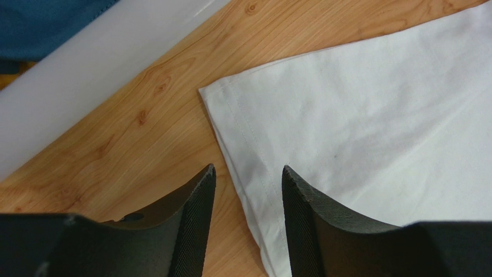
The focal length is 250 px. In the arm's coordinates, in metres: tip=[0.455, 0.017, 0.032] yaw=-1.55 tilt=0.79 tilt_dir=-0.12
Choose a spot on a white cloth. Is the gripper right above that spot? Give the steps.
White cloth: pixel (364, 112)
Going straight down, the gripper lands at: (244, 166)
Error right in the picture ≈ 0.088 m
Error up in the picture ≈ 0.037 m
Picture right, in the arm's axes = (cos(yaw), sin(yaw)) = (cos(-1.55), sin(-1.55)) = (0.021, -1.000)
Picture up, in the arm's axes = (-sin(yaw), cos(yaw)) = (1.000, 0.021)
Move = error right × picture right + error up × picture up = 0.088 × (0.021, -1.000) + 0.037 × (1.000, 0.021) = (0.039, -0.087) m
Target = tip + move = (0.455, 0.017) + (0.039, -0.087) = (0.494, -0.070) m
Length of the move = √(0.039² + (-0.087)²) = 0.095 m
Lined up (within 0.02 m)? 0.095 ≥ 0.02, so no
